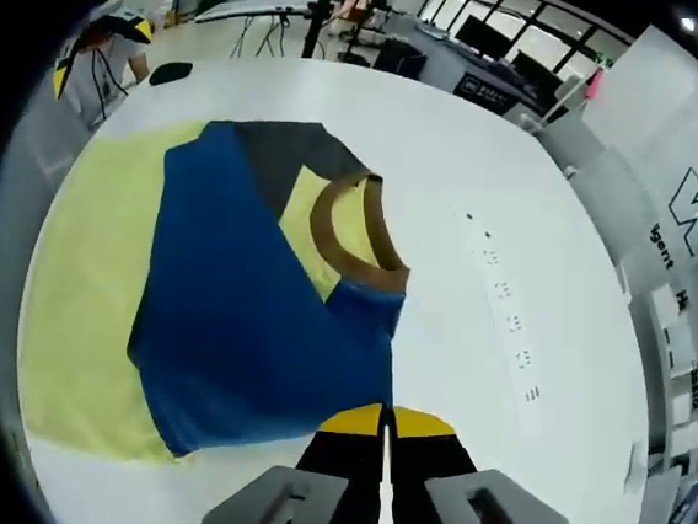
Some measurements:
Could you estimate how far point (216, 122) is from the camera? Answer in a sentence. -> I'd say 256 mm.
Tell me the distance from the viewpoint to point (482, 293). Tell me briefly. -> Estimated at 247 mm.
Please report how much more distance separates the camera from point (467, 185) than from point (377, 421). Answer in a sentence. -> Point (467, 185) sits 256 mm further back.
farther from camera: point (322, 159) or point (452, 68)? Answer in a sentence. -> Point (452, 68) is further.
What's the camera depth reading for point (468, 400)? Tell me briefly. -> Looks like 186 mm.
